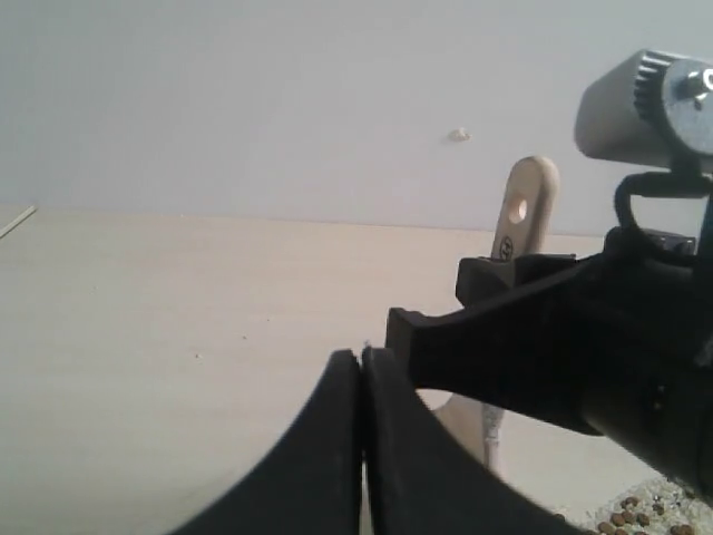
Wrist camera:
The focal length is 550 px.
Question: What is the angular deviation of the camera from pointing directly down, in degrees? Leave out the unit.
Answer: 62

